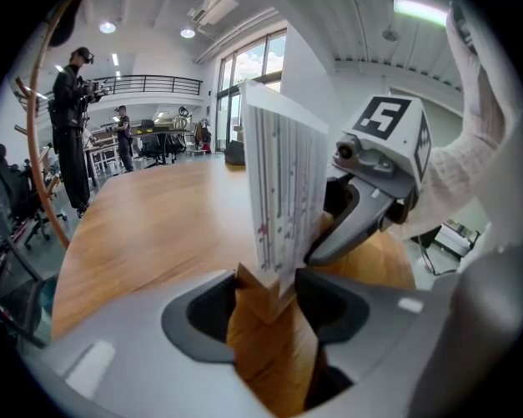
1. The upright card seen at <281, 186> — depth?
8.4 centimetres
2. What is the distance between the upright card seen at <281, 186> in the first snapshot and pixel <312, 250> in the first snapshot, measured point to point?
8.2 centimetres
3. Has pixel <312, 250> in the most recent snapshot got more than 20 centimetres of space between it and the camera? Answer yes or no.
no
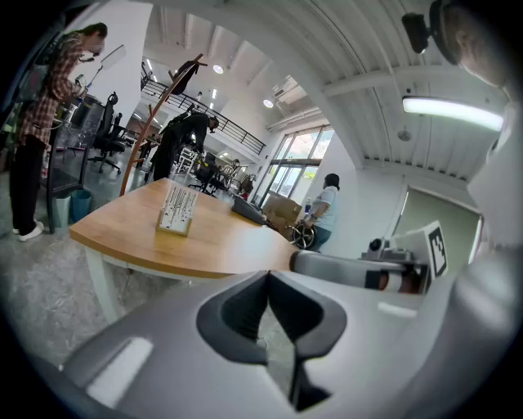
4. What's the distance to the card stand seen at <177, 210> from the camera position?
34.3 centimetres
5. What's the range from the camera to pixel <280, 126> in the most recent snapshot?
569.8 centimetres
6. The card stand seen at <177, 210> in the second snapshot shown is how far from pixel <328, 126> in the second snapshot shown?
553.4 centimetres
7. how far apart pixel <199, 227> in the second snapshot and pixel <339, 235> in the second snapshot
257.2 centimetres
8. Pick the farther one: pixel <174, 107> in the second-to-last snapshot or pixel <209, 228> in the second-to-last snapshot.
pixel <174, 107> in the second-to-last snapshot
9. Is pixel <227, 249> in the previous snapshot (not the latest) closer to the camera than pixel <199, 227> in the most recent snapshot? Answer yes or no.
yes
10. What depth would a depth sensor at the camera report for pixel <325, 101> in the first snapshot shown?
184.3 centimetres
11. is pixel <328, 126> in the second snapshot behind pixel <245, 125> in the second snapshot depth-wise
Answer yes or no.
no
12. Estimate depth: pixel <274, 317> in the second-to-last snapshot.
8.6 centimetres
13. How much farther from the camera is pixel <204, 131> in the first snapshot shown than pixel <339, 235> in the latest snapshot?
187.7 centimetres
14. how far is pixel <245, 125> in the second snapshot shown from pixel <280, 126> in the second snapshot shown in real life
183.2 centimetres
